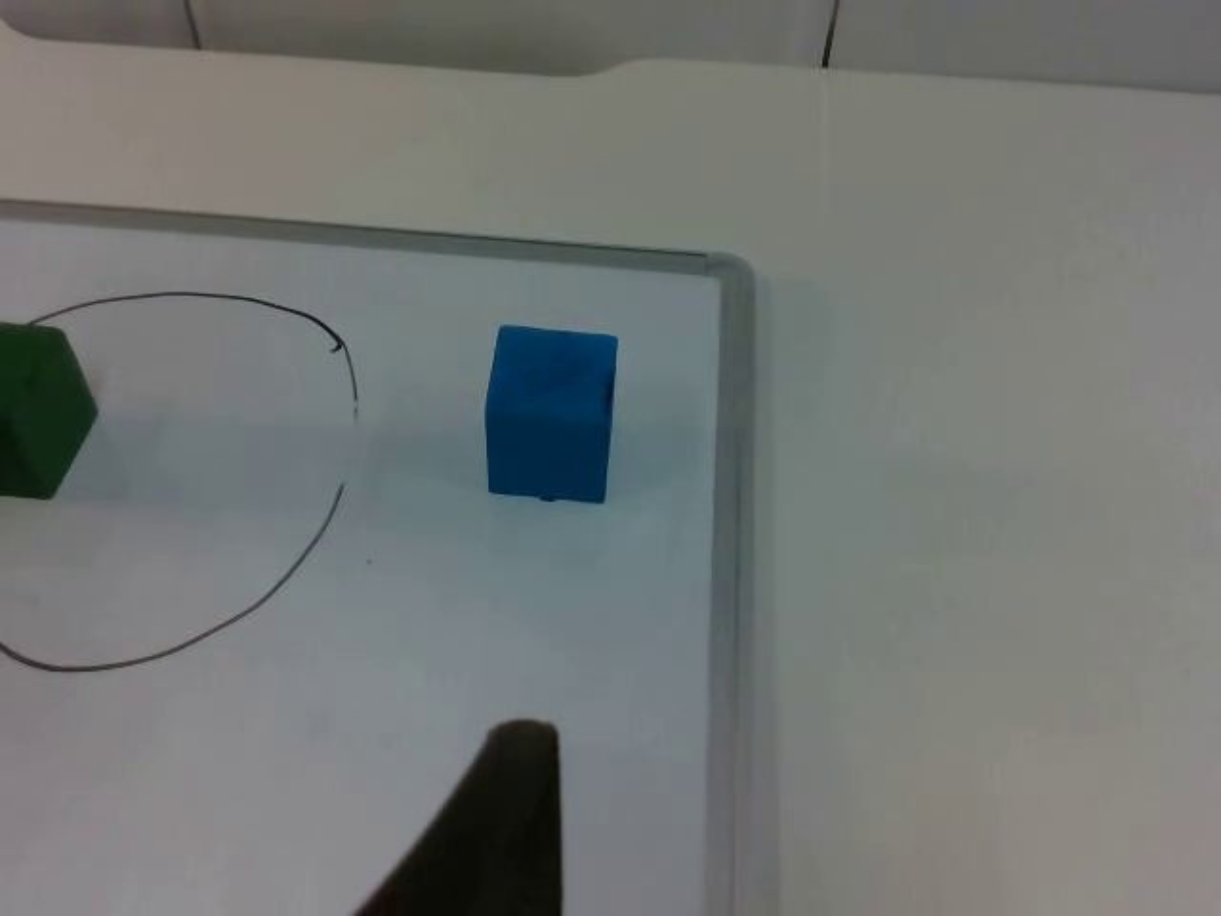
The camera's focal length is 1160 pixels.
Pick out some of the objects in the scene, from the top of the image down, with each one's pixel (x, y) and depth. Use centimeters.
1. blue cube: [550, 399]; 44.5 cm
2. whiteboard: [287, 758]; 40.1 cm

